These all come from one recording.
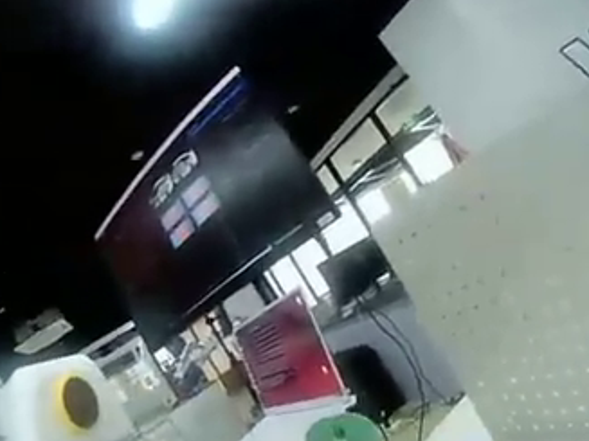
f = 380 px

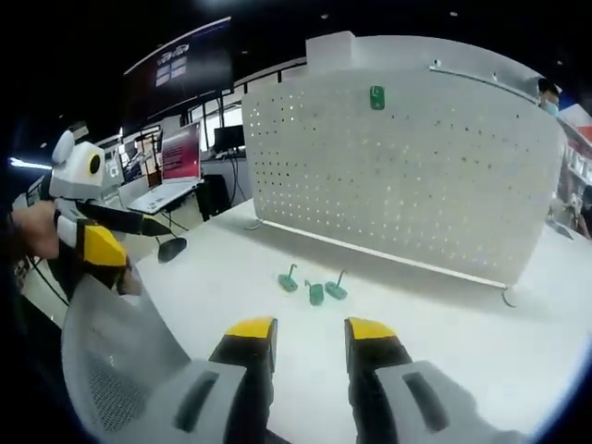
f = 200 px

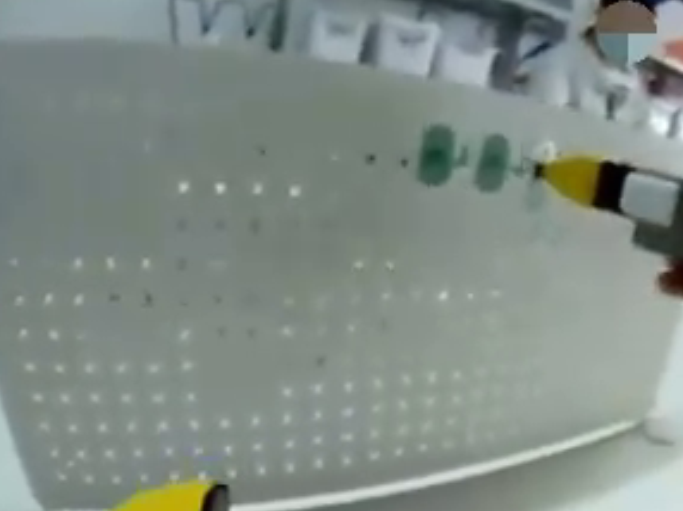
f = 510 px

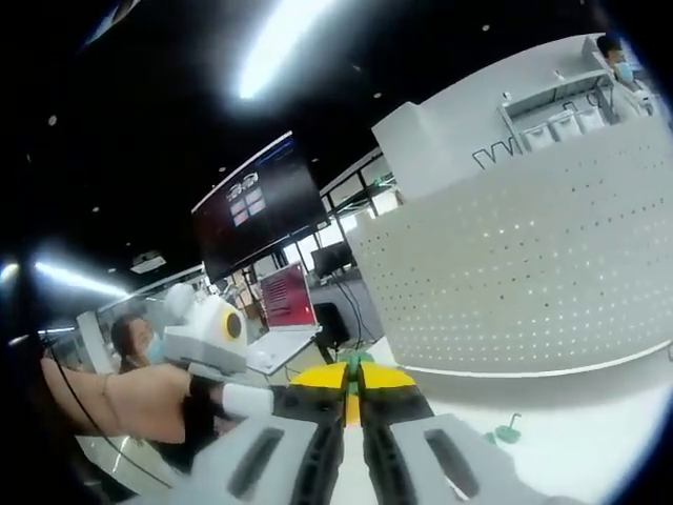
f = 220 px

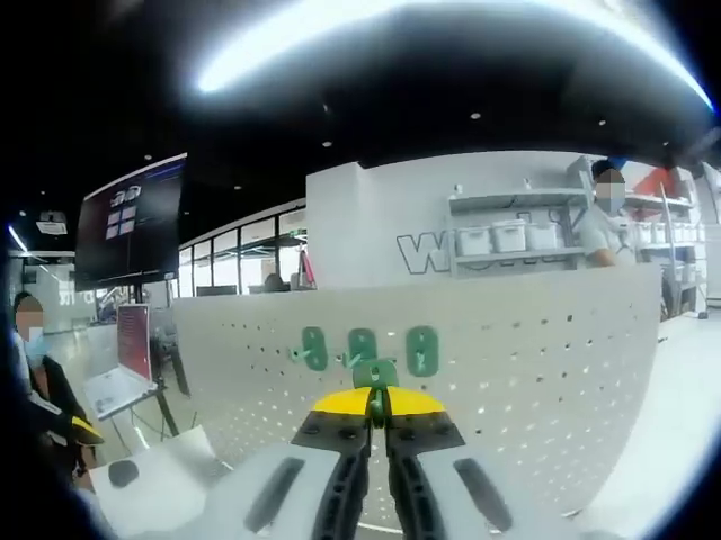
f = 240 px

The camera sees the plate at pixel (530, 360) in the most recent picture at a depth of 15.8 cm.
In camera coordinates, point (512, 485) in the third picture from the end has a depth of 46.1 cm.
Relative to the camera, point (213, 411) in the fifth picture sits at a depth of 29.7 cm.
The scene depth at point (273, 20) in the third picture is 258.2 cm.
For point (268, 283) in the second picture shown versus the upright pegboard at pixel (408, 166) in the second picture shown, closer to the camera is the upright pegboard at pixel (408, 166) in the second picture shown.
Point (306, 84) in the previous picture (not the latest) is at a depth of 176.1 cm.
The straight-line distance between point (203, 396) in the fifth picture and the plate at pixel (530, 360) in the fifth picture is 48.5 cm.
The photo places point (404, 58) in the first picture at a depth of 284.9 cm.
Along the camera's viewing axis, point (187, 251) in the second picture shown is 45.6 cm out.
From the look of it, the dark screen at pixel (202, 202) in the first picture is 74.7 cm from the camera.
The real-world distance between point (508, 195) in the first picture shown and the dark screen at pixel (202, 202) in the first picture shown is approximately 57.9 cm.
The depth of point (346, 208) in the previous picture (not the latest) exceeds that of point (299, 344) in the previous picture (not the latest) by 409.3 cm.
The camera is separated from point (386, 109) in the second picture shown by 26.6 cm.
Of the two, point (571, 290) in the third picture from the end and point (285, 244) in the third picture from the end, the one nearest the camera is point (285, 244) in the third picture from the end.
